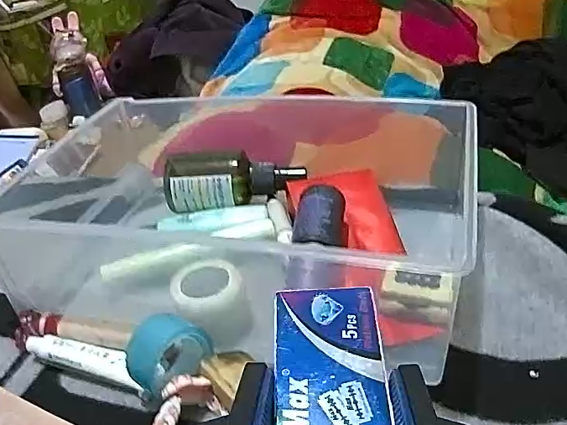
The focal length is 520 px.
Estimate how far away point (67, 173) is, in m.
0.308
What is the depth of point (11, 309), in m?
0.285
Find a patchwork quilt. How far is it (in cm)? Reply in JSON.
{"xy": [376, 20], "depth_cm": 78.8}
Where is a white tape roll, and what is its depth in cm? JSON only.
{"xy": [208, 289], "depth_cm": 21.9}
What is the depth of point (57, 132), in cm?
105.3
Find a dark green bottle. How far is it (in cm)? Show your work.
Pixel: (199, 179)
Edges: (162, 185), (305, 169)
Size in pixels = sqrt((305 - 162)^2 + (185 - 169)^2) = 144 px
Real size ≈ 9.4 cm
Depth = focal length * real size / size in pixels = 520 * 9.4 / 144 = 33.9 cm
